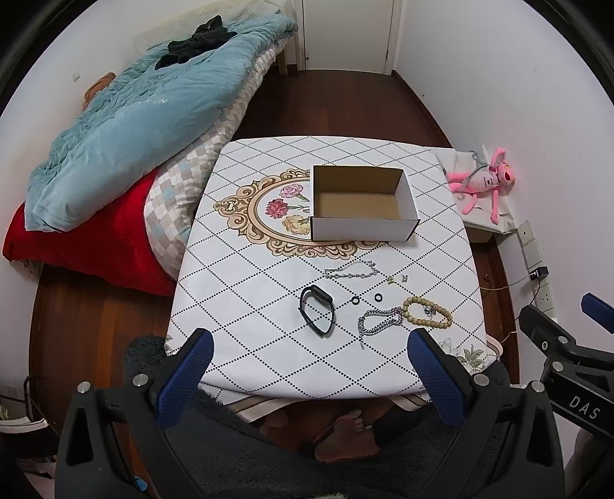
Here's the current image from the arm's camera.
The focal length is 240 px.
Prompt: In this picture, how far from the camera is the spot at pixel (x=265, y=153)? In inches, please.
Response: 20.0 in

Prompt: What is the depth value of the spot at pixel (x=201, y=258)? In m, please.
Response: 0.392 m

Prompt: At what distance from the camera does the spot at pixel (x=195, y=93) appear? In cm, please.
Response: 45.3 cm

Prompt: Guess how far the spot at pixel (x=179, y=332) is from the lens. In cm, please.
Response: 33.4 cm

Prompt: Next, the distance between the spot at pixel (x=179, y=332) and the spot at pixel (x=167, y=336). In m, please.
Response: 0.027 m

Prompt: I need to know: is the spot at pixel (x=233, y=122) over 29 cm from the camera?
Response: Yes

